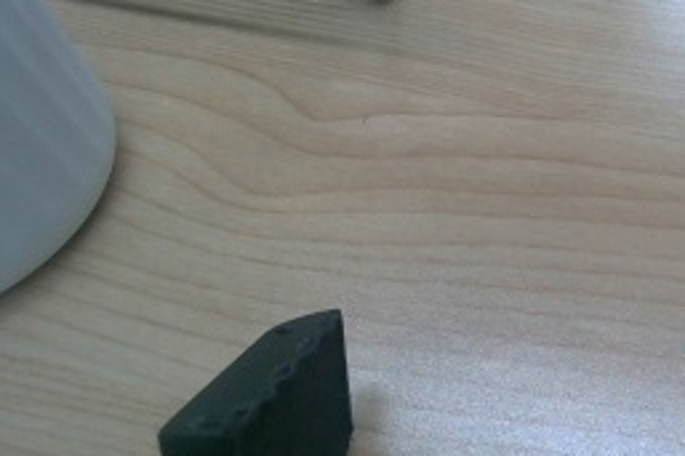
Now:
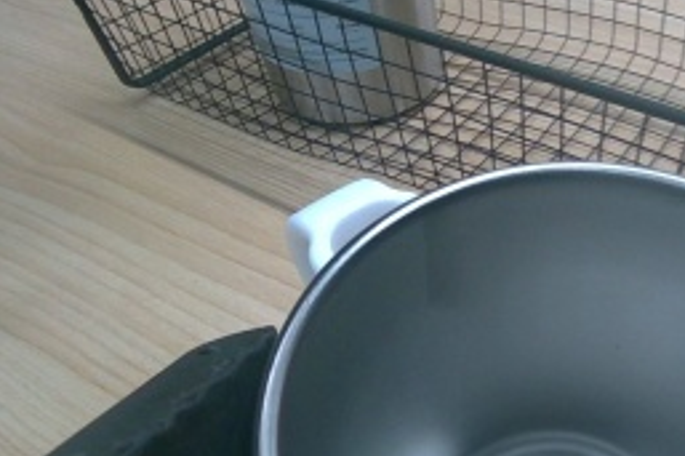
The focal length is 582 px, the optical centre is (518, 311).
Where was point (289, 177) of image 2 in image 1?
out of view
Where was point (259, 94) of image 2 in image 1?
out of view
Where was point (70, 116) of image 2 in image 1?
out of view
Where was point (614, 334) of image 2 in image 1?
out of view
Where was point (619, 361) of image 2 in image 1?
out of view
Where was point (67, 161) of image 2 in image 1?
out of view
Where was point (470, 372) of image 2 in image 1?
out of view
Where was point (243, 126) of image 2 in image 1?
out of view
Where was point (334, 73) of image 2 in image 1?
out of view
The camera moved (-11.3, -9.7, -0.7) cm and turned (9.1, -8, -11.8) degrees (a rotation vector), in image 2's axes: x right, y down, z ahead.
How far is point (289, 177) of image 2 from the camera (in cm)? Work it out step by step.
Same point in image 1: out of view, so can't triangulate
Depth ≈ 26.0 cm
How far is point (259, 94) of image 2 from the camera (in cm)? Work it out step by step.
Same point in image 1: out of view, so can't triangulate
Depth ≈ 30.0 cm
